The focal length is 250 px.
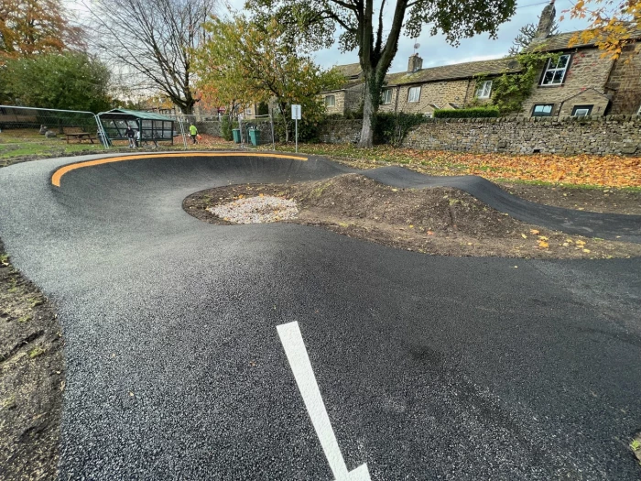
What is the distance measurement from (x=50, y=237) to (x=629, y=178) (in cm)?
1391

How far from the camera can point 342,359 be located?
1.84 metres

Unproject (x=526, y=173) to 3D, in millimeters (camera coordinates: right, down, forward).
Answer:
(7405, -2397, 9070)

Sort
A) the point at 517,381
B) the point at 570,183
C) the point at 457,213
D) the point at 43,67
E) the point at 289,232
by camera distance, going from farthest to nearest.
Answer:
1. the point at 43,67
2. the point at 570,183
3. the point at 457,213
4. the point at 289,232
5. the point at 517,381

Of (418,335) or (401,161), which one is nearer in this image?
(418,335)

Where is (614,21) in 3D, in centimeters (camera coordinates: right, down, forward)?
(796, -592, 684)

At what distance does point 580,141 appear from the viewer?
1066 centimetres

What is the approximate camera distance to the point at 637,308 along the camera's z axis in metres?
2.56

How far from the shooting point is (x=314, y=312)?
2215mm

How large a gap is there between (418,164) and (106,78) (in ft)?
78.0

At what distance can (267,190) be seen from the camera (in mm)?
8070

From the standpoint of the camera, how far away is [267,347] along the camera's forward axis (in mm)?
1857

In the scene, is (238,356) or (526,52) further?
(526,52)

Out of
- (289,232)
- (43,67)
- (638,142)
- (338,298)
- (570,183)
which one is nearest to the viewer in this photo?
(338,298)

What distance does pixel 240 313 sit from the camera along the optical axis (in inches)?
83.7

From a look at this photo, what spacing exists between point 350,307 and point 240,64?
14500mm

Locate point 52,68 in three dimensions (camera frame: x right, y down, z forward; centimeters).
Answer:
(-1654, -1063, 1562)

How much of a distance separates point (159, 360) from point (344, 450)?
1324 mm

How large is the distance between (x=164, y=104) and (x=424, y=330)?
35203mm

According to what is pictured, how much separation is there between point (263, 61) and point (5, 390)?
14.9 m

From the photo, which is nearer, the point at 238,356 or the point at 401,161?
the point at 238,356

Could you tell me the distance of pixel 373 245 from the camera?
3.78 metres

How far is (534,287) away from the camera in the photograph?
114 inches
